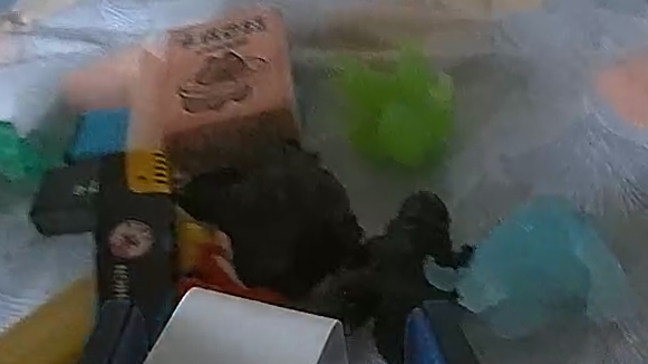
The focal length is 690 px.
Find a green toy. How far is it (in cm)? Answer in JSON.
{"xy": [394, 104], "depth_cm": 20.3}
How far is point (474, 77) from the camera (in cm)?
22.7
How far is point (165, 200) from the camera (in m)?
0.188
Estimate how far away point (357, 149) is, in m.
0.212
